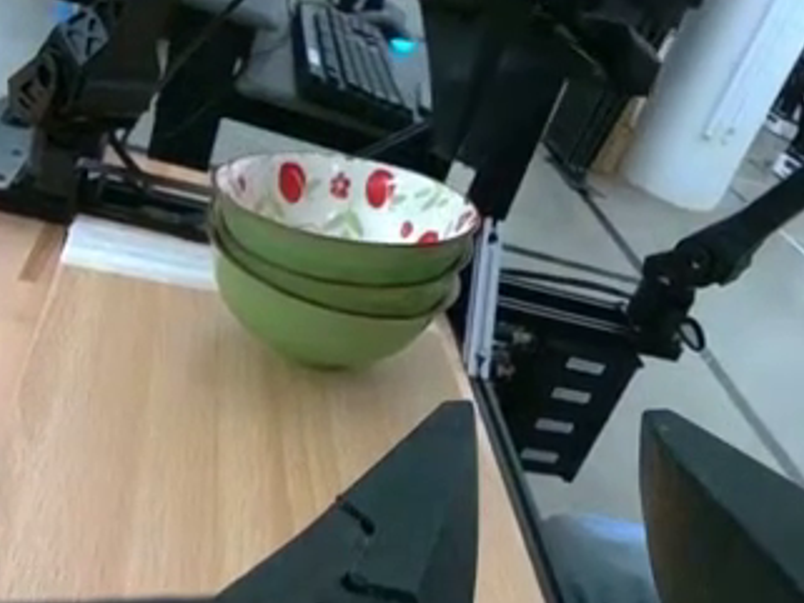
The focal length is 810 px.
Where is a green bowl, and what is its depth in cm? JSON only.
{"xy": [324, 339], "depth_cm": 34.6}
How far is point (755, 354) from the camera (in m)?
3.437
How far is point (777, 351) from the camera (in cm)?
356.7
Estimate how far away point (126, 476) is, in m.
0.287
